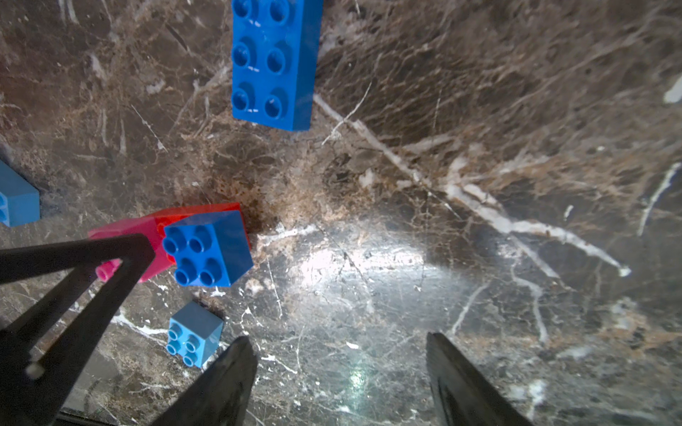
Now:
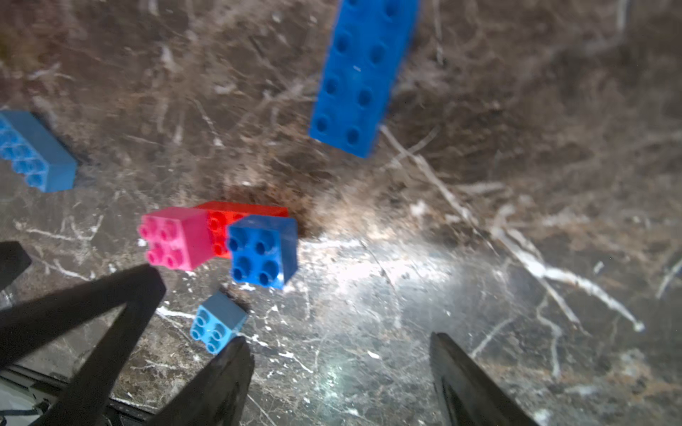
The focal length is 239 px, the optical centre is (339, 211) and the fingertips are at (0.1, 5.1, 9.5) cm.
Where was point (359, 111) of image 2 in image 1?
[273, 78]
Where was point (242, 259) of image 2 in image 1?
[184, 261]
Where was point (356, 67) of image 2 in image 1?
[261, 30]
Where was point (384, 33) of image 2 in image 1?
out of view
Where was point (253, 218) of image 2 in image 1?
[195, 217]
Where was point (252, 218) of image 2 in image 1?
[193, 217]
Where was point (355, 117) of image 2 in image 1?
[271, 86]
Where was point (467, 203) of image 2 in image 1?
[416, 164]
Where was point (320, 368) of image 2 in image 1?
[303, 367]
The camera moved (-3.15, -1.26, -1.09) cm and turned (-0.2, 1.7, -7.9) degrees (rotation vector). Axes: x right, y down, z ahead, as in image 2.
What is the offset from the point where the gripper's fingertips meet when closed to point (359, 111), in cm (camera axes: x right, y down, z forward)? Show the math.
Same point in image 1: (273, 78)
Lens distortion: small
Corrected for the turn = (273, 78) rotated by (0.2, -1.7, 7.9) degrees = (284, 68)
Parallax in x = 284 - 359 = -75 px
Pixels from centre = 284 - 339 = -55 px
Depth = (focal length × move right - pixels from centre × move ahead) / parallax = (239 × (-3.15) - (-55) × (-1.09)) / (-75) = (-752.85 - 59.95) / (-75) = -812.8 / (-75) = 10.8 cm
Right of the camera ≈ 0.9 cm
Down from the camera ≈ -4.2 cm
Offset = (right, down, depth) - fingertips = (0.9, -4.2, 10.8) - (0.1, 5.1, 9.5) = (0.8, -9.3, 1.3) cm
Between the fingers? no
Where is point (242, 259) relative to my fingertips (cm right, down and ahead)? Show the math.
Same point in image 1: (184, 261)
Lens distortion: small
Corrected for the turn = (184, 261) rotated by (0.2, -1.7, 7.9) degrees = (168, 238)
Parallax in x = 168 - 242 = -74 px
Pixels from centre = 168 - 339 = -171 px
Depth = (focal length × move right - pixels from centre × move ahead) / parallax = (239 × (-3.15) - (-171) × (-1.09)) / (-74) = (-752.85 - 186.39) / (-74) = -939.24 / (-74) = 12.7 cm
Right of the camera ≈ -5.2 cm
Down from the camera ≈ 2.3 cm
Offset = (right, down, depth) - fingertips = (-5.2, 2.3, 12.7) - (0.1, 5.1, 9.5) = (-5.3, -2.8, 3.2) cm
Between the fingers? no
